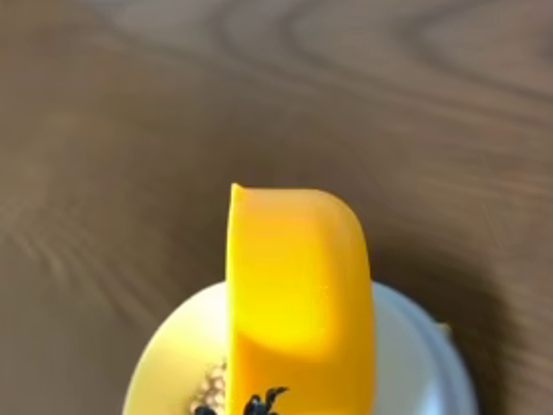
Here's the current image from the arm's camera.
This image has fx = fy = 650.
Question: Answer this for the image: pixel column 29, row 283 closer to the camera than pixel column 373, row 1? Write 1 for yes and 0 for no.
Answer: 0

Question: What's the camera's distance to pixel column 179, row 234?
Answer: 18.3 inches

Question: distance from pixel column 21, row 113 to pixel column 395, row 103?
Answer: 18.8 inches

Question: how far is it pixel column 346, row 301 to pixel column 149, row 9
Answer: 21.9 inches

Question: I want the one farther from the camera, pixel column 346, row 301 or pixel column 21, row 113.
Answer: Pixel column 21, row 113

